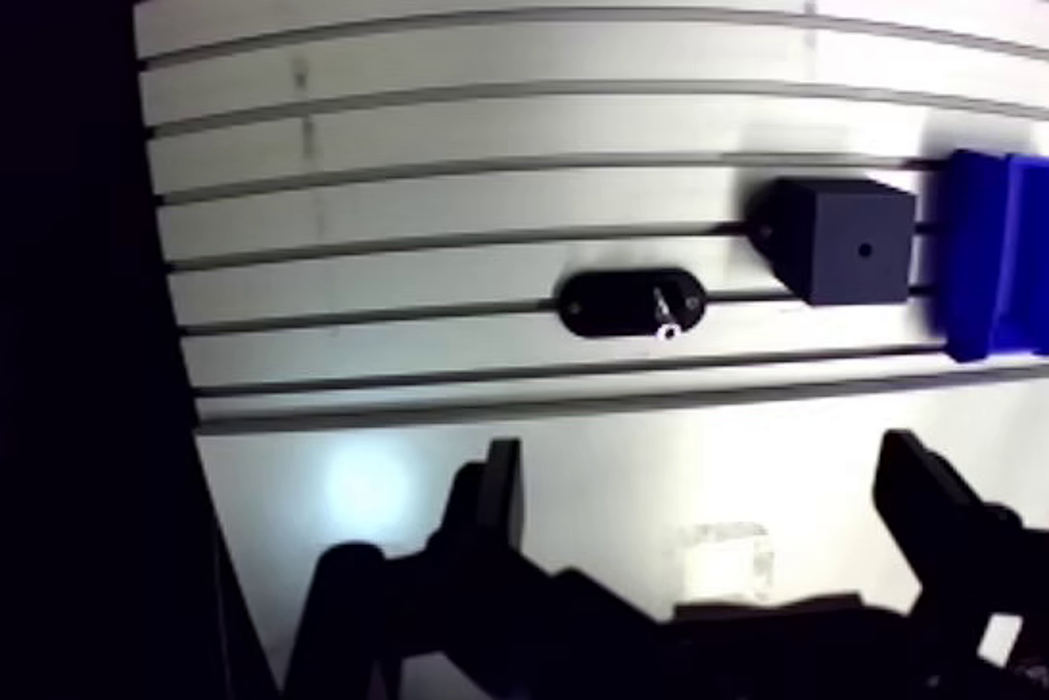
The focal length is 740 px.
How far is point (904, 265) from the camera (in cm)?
44.8
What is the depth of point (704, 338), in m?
0.531
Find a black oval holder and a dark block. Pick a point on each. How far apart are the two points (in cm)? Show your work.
Black oval holder: at (628, 303), depth: about 49.9 cm
Dark block: at (840, 240), depth: about 43.7 cm
Gap in the image plane: about 13.6 cm
Depth gap = 49.9 - 43.7 = 6.2 cm
Distance = sqrt(gap in the image plane^2 + depth gap^2) = sqrt(13.6^2 + 6.2^2) = 14.9 cm
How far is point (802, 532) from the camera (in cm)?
59.9
